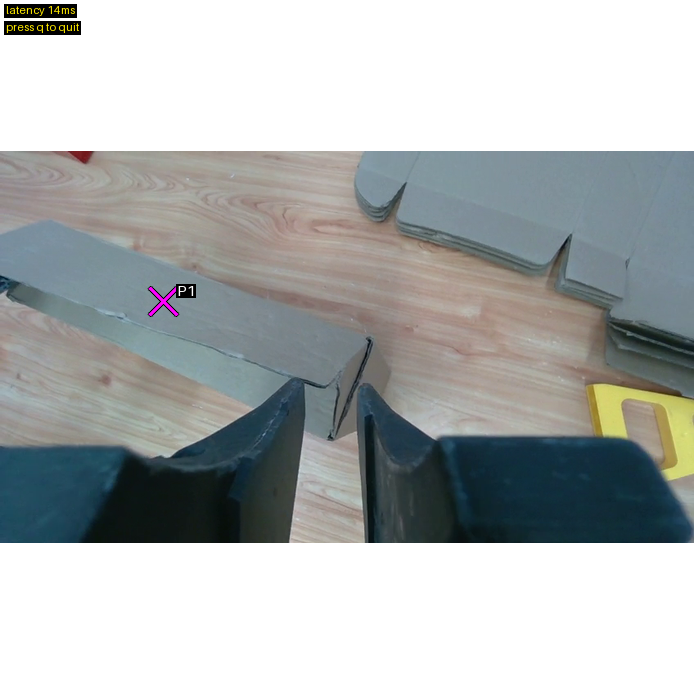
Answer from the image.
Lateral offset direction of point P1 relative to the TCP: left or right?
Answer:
left
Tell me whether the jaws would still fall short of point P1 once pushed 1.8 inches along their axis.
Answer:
Yes
